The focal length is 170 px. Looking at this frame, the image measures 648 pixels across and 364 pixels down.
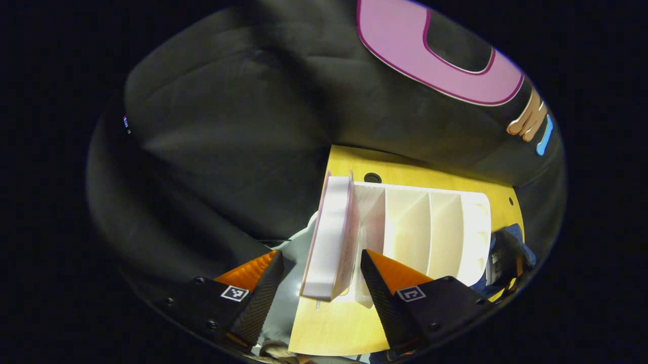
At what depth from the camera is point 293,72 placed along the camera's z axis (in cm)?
25.5

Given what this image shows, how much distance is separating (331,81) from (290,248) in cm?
118.2

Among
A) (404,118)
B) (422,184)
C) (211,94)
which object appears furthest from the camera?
(422,184)

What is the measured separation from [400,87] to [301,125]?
10.55 inches

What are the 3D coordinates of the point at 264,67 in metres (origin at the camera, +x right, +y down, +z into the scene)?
(-0.119, -0.263, 0.225)

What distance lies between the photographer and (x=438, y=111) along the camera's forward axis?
0.869ft

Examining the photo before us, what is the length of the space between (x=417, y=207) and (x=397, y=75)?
30.9 cm

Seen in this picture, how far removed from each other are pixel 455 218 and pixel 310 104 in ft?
1.45

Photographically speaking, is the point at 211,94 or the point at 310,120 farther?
the point at 310,120

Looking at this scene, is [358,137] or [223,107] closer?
[223,107]

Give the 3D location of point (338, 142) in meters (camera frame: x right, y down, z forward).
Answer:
(0.050, -0.158, 0.522)

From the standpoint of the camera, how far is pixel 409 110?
0.976 feet

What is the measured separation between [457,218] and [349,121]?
369 millimetres

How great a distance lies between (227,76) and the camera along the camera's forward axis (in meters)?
0.20

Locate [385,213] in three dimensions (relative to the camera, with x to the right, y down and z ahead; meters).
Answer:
(0.096, 0.052, 0.239)

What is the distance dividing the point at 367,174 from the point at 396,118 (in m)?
0.24

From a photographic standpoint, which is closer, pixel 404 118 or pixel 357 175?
pixel 404 118

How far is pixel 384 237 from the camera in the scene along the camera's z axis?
0.719ft

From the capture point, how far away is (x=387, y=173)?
53.0 centimetres

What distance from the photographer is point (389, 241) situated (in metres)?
0.38

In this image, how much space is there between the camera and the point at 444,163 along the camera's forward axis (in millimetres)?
451

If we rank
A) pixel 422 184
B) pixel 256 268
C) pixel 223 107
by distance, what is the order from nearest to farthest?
pixel 256 268
pixel 223 107
pixel 422 184

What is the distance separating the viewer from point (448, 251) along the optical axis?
9.38 inches
